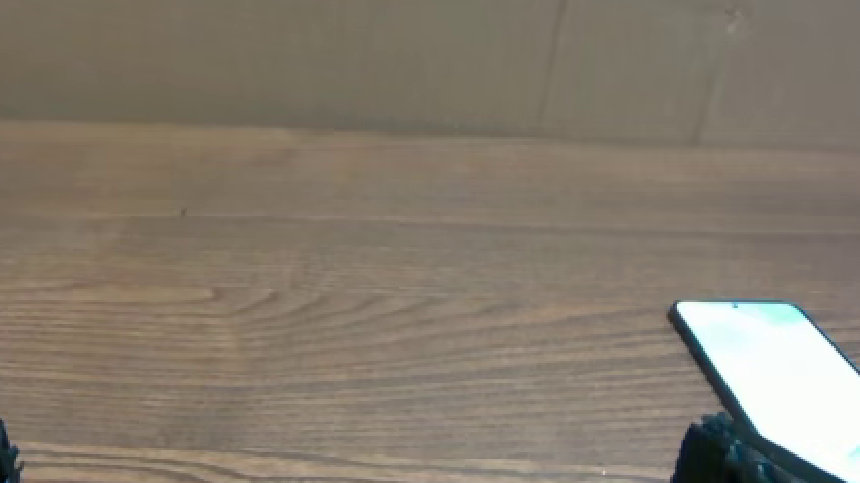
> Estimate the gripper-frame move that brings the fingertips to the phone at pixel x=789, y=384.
right 22.6 centimetres; down 14.4 centimetres; forward 18.8 centimetres
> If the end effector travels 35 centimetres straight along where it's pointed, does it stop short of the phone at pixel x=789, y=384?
no
